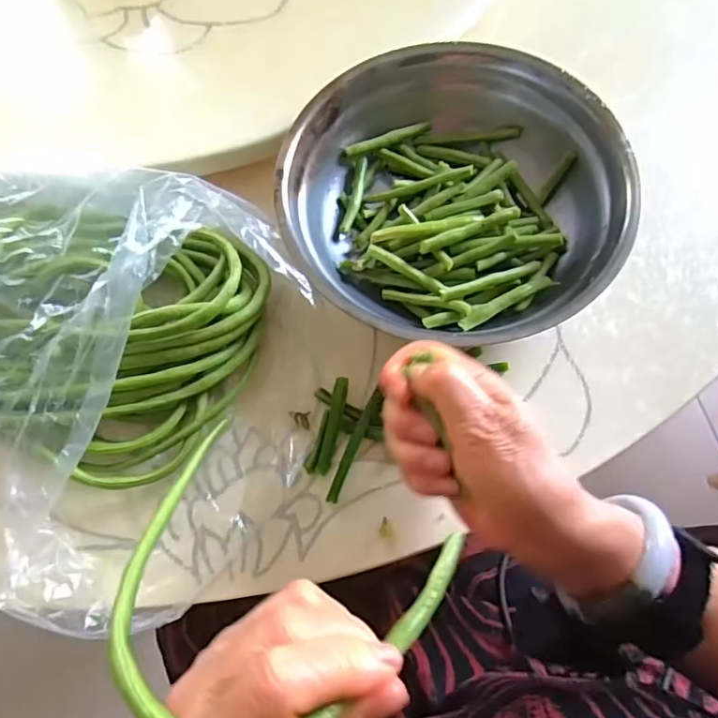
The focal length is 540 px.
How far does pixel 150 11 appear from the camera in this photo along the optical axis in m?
0.435

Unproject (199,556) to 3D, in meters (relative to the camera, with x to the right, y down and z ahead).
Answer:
(-0.098, 0.121, 0.333)

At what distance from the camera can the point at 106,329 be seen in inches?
12.36

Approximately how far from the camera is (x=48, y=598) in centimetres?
29.9

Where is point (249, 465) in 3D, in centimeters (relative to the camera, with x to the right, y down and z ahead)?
(-7.0, 6.9, 34.9)

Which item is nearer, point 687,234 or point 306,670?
point 306,670

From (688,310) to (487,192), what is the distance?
0.156m

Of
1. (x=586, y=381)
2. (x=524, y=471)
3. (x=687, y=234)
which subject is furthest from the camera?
(x=687, y=234)

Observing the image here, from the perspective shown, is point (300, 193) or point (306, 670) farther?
point (300, 193)

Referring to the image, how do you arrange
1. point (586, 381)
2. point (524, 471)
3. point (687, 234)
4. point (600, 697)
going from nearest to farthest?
point (524, 471) < point (600, 697) < point (586, 381) < point (687, 234)

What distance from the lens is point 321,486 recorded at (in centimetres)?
34.1

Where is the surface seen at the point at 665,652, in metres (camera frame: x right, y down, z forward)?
(0.160, 0.153, 0.284)

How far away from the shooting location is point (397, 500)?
1.092 feet

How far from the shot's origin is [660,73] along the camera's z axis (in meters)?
0.443

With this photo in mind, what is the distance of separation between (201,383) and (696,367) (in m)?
0.320

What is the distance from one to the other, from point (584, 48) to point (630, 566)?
0.408 meters

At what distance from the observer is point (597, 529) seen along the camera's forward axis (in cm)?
25.3

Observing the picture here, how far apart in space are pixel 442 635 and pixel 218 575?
0.200 m

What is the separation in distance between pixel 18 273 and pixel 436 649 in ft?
1.318

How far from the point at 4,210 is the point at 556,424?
15.49 inches

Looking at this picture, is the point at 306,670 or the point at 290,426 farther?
the point at 290,426

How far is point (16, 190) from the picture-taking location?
361 mm

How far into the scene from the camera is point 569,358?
36.1 cm
